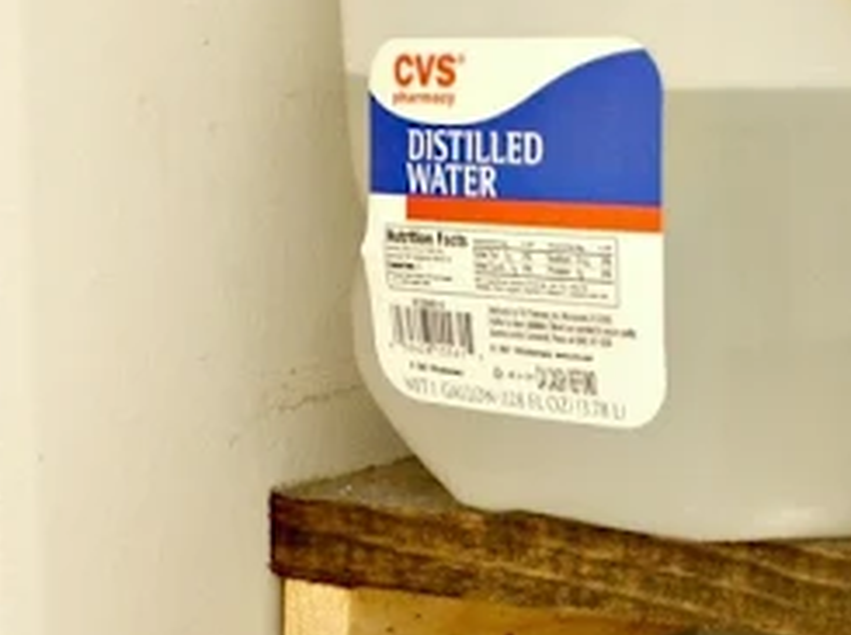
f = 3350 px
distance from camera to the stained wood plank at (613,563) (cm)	74.6
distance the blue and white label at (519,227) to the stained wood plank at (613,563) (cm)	7.8
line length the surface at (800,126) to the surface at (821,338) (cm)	4.7
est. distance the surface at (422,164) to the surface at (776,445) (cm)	10.2
